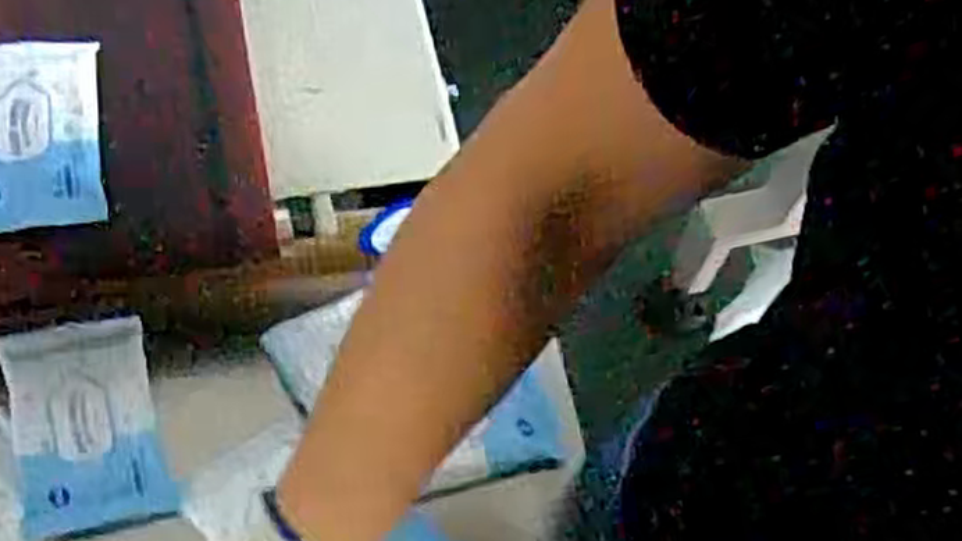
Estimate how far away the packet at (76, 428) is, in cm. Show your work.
Edges: (65, 324), (105, 528)
Physical size ≈ 12.3 cm
Size in the image = √((105 - 65)² + (528 - 324)²) = 208 px
Focal length ≈ 1100 px
Distance from the camera = focal length · physical size / size in the image = 1100 · 12.3 / 208 = 65.0 cm
